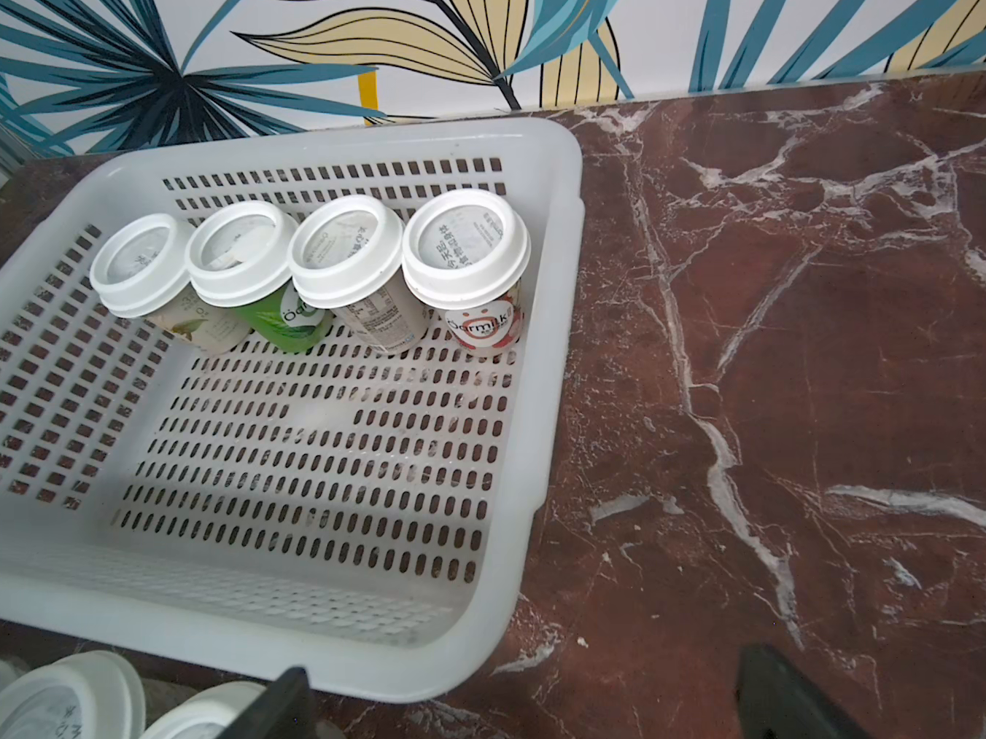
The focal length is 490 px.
1. Say the pale grey-white perforated plastic basket at (254, 511) is blown rightward. Does it drift toward the edge or the middle of the image?
the middle
2. Which way, right or left, should the yogurt cup at (142, 286) be pushed, as seen from the camera, to bring it to the middle of the picture?
right
